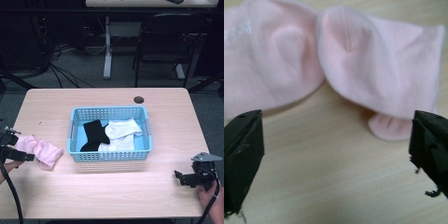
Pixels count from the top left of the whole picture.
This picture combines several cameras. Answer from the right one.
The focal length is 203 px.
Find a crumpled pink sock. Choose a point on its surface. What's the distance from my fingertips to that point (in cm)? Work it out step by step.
Where the fingertips would meet: pixel (337, 125), depth ≈ 11.4 cm
Crumpled pink sock: pixel (323, 60), depth ≈ 15.4 cm
Ahead = object depth − fingertip depth = 15.4 − 11.4 = 4.0 cm
Right of the fingertips ≈ -0.7 cm
Down from the fingertips ≈ -4.7 cm
Distance = √(ahead² + right² + down²) = √(4.0² + (-0.7)² + (-4.7)²) = 6.2 cm
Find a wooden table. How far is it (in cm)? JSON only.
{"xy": [323, 177], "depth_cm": 16.3}
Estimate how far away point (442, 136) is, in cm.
7.7
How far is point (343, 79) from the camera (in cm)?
15.3
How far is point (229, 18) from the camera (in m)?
0.151
